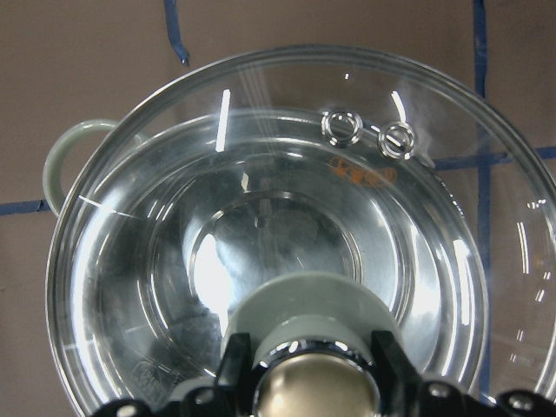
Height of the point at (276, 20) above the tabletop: 0 in.
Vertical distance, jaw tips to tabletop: 7 in.
